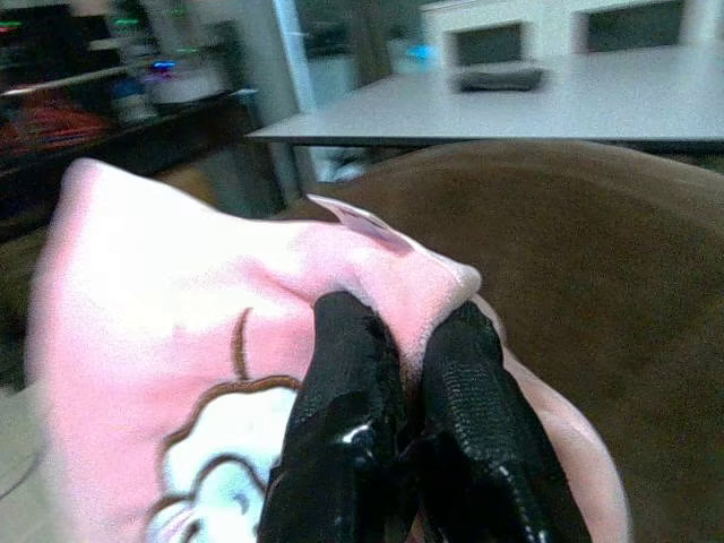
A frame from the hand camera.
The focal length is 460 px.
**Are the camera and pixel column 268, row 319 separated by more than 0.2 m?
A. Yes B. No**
B

